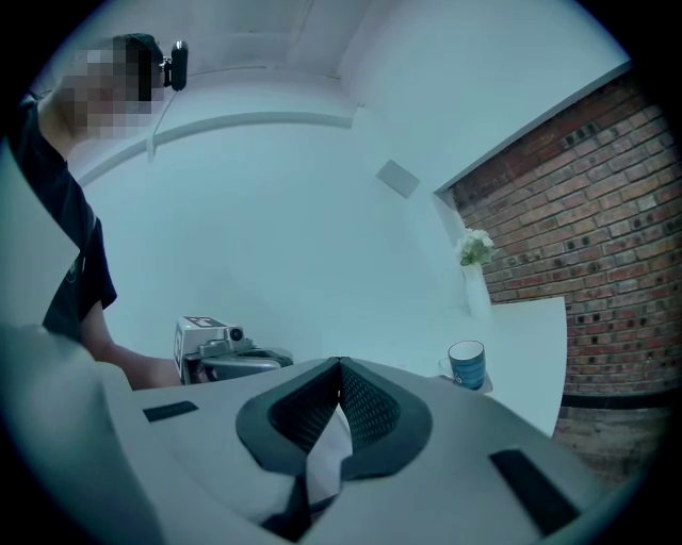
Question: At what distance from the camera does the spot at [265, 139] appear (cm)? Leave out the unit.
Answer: 62

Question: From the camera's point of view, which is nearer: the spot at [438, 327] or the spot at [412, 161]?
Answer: spot at [438, 327]

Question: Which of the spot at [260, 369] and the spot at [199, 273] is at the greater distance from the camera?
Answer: spot at [199, 273]

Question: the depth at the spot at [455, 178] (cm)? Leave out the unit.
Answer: 63

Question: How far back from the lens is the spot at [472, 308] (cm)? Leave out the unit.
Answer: 55

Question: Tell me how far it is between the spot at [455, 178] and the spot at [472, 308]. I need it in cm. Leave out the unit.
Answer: 62

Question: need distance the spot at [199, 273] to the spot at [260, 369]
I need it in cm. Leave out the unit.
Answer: 53

